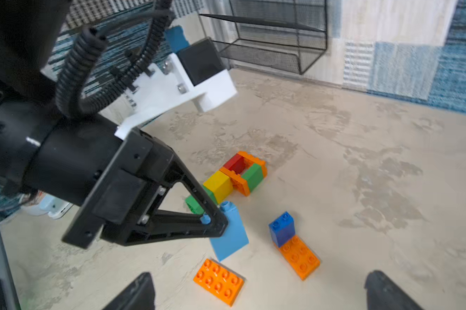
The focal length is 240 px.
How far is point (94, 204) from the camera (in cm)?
12.9
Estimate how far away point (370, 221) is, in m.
0.35
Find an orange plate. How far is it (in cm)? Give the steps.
Location: (214, 277)
Edge pixels: (200, 267), (238, 293)
Size in pixels = √((238 - 200)² + (293 - 267)²) = 46 px
Physical size ≈ 6.5 cm
Depth = focal length × physical size / size in pixels = 240 × 6.5 / 46 = 33.9 cm
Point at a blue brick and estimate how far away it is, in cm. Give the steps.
Location: (281, 228)
Edge pixels: (271, 237), (293, 221)
Size in pixels = √((293 - 271)² + (237 - 221)²) = 27 px
Physical size ≈ 3.6 cm
Depth = focal length × physical size / size in pixels = 240 × 3.6 / 27 = 32.0 cm
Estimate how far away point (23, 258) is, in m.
0.41
